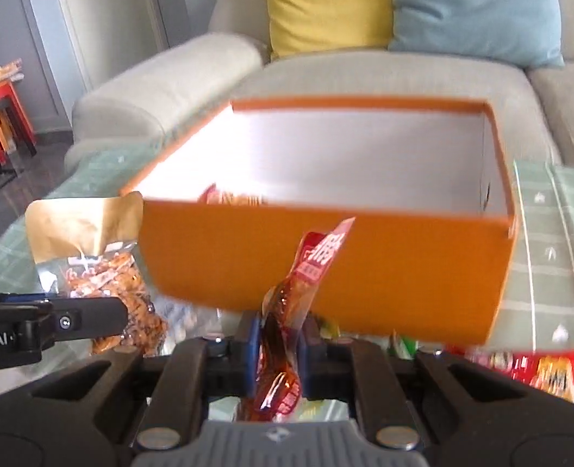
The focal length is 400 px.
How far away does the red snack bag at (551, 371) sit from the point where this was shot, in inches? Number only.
8.5
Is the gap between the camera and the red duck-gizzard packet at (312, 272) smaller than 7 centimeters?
No
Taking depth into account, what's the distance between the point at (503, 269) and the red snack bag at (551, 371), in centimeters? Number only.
8.2
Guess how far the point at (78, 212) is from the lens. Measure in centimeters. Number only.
18.6
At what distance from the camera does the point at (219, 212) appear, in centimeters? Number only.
27.4
